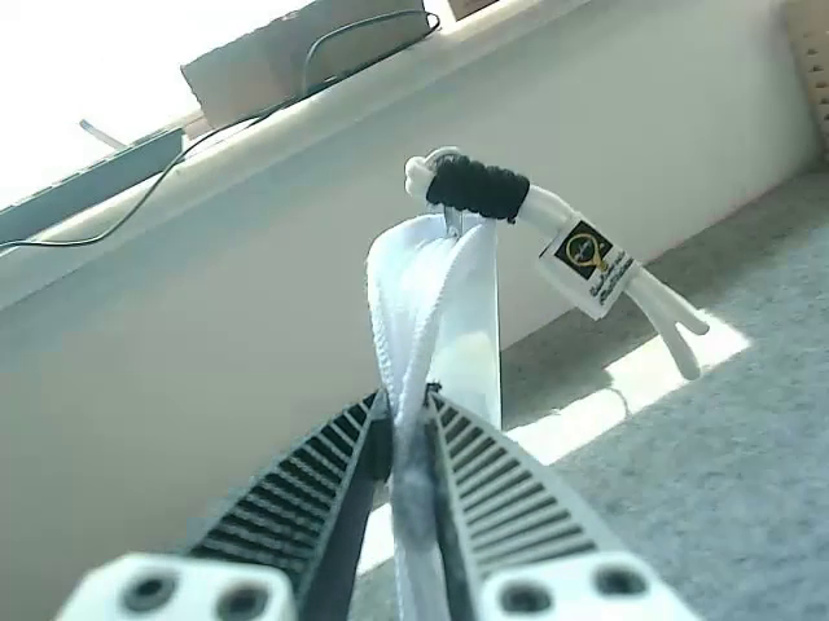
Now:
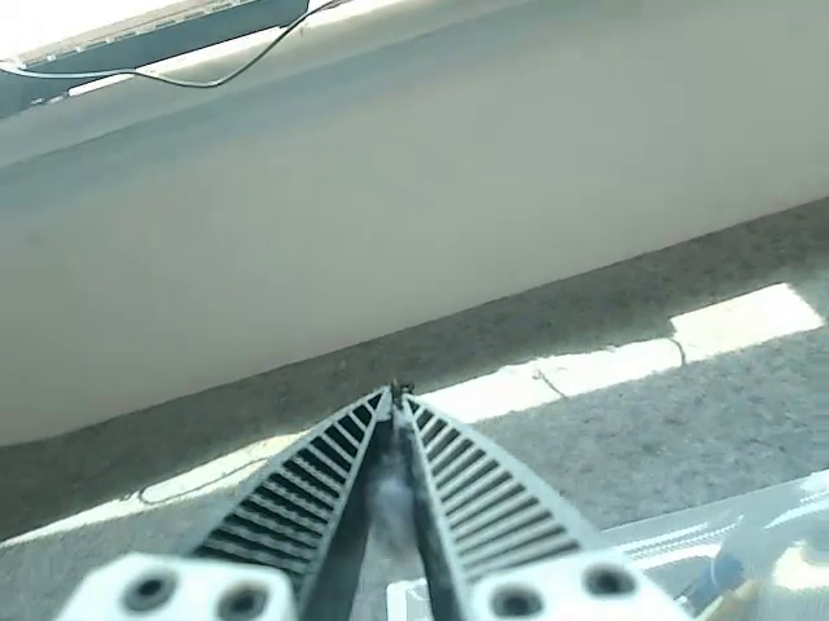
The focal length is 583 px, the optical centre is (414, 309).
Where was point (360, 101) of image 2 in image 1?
[256, 225]
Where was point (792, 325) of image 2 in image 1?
[717, 351]
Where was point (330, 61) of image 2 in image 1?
[217, 194]
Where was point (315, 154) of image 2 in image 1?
[221, 285]
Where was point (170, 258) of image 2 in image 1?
[87, 422]
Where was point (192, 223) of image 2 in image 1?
[104, 381]
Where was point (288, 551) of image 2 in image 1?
on the gripper
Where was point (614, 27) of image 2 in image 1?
[480, 114]
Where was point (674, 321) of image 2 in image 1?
[609, 370]
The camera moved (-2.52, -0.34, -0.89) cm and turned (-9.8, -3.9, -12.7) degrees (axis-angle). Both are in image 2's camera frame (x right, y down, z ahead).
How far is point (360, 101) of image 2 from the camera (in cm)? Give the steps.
Same point in image 1: (256, 225)
Lens distortion: small
With the camera's turn undone = (256, 225) rotated by (9.8, 3.9, 12.7) degrees = (326, 93)
Shift in x = 326 - 360 = -34 px
Pixels from centre = 326 - 414 = -88 px
Depth = (focal length * move right - pixels from centre * move ahead) / shift = (583 * (-2.52) - (-88) * (-0.89)) / (-34) = (-1469.16 - 78.32) / (-34) = -1547.48 / (-34) = 45.5 cm
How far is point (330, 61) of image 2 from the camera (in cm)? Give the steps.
Same point in image 1: (217, 194)
Lens distortion: small
With the camera's turn undone = (217, 194) rotated by (9.8, 3.9, 12.7) degrees = (293, 51)
Shift in x = 293 - 330 = -37 px
Pixels from centre = 293 - 414 = -121 px
Depth = (focal length * move right - pixels from centre * move ahead) / shift = (583 * (-2.52) - (-121) * (-0.89)) / (-37) = (-1469.16 - 107.69) / (-37) = -1576.85 / (-37) = 42.6 cm
